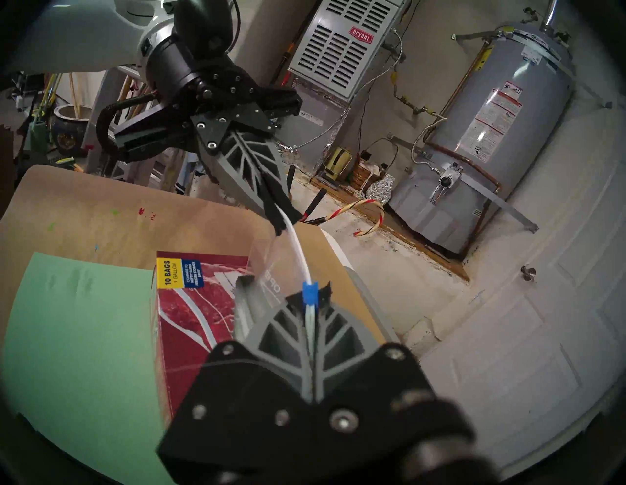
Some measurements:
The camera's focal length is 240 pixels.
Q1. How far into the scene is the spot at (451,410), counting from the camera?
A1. 0.048m

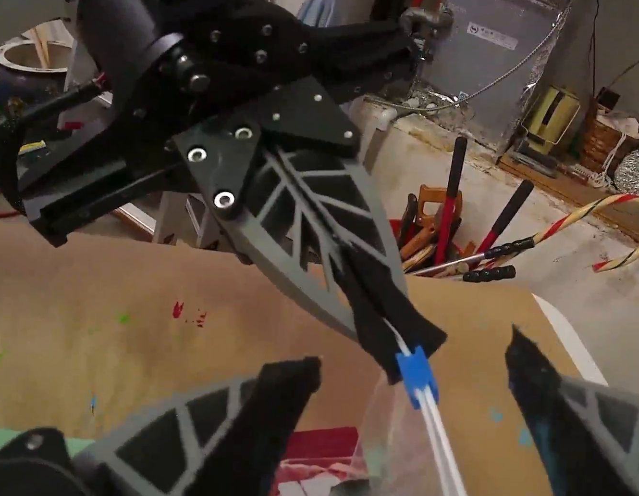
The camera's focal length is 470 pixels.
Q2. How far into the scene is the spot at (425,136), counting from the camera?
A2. 1.304m

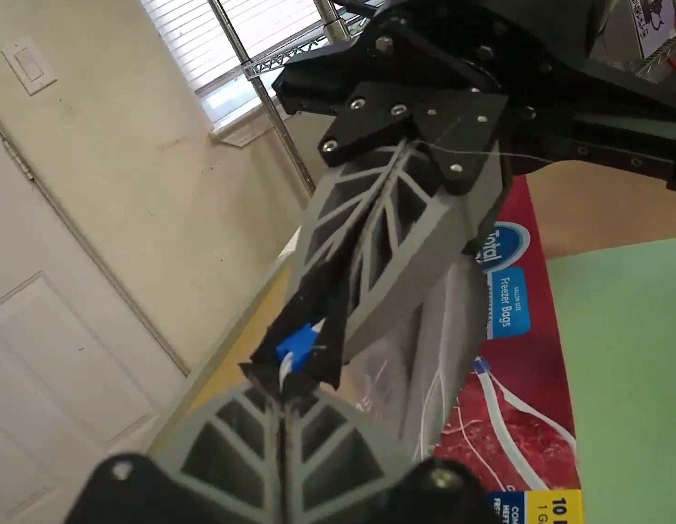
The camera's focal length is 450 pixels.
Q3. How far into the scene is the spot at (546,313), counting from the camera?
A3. 0.299m

